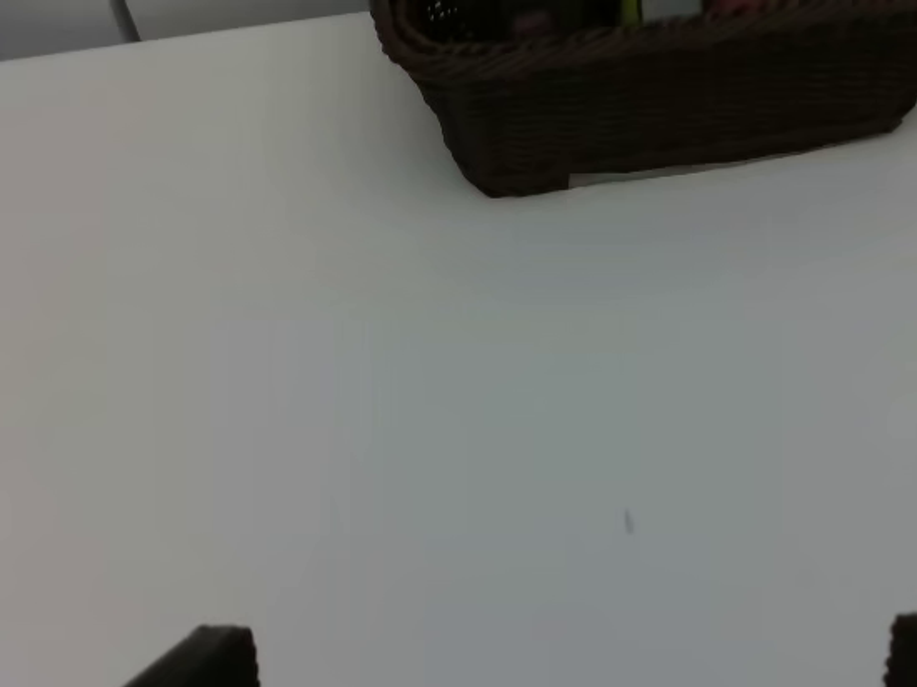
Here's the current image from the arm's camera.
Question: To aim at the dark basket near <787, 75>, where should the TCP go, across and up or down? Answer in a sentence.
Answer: The gripper is lined up with the dark basket near <787, 75> once it moves 0.113 meters right and 0.031 meters up.

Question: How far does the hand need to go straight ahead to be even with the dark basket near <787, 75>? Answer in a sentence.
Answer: The gripper's remaining advance to be level with the dark basket near <787, 75> is 0.393 meters.

